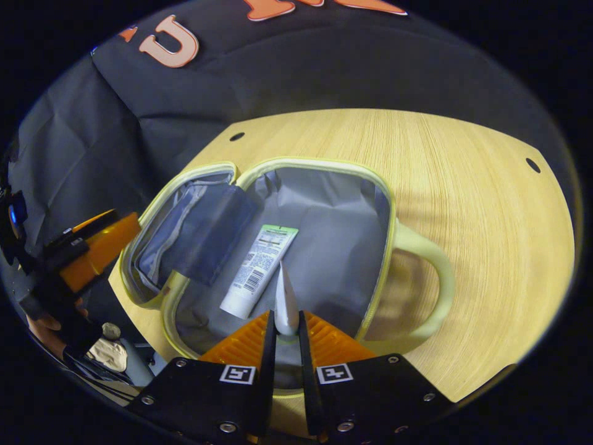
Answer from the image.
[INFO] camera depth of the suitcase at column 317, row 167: 25.2 centimetres
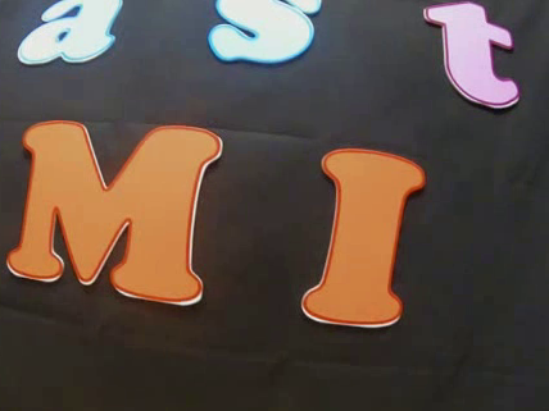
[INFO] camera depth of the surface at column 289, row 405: 59.6 centimetres
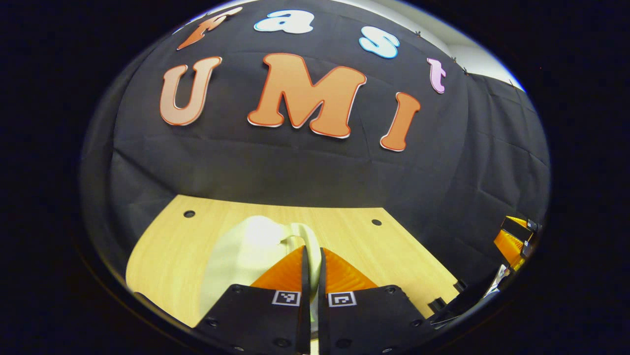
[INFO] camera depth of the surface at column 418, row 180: 68.4 centimetres
